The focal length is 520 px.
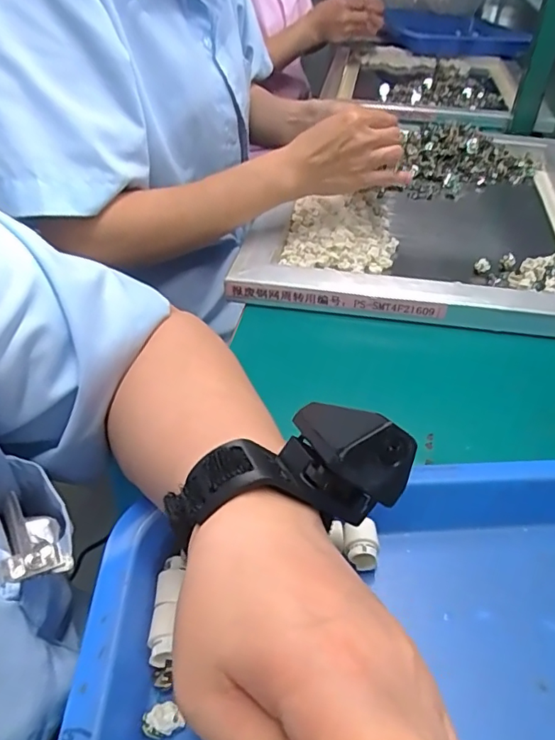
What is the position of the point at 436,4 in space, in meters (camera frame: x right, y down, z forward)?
(0.544, -1.206, 1.855)

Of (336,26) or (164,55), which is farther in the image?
(336,26)

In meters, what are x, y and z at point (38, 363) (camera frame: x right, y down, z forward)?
(-0.114, -0.001, 0.267)

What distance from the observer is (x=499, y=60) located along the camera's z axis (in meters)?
1.338

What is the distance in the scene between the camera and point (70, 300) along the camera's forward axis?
279 mm

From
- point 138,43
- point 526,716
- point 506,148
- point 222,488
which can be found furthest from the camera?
point 506,148

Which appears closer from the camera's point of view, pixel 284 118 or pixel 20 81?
pixel 20 81

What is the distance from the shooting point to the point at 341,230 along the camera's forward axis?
0.591 meters

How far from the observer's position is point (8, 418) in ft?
0.869

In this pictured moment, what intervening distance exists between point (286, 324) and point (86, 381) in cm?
27.8

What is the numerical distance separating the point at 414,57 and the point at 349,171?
3.212 feet

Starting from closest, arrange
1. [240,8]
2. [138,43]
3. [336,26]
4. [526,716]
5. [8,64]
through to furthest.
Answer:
[526,716], [8,64], [138,43], [240,8], [336,26]

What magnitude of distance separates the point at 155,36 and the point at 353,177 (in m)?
0.218

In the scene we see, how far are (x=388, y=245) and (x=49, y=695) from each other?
514mm

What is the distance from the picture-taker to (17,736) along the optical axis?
20.1 cm

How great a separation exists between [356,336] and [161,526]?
29.6 centimetres

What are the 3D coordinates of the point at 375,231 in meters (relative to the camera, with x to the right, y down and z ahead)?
(0.115, -0.154, 0.603)

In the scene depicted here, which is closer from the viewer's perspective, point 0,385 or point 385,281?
point 0,385

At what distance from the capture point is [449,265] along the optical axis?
1.883ft

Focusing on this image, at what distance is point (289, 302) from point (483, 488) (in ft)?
0.893

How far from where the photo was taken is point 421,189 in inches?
29.16

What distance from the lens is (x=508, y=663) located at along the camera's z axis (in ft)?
0.801

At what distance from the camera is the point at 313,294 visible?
0.497 metres
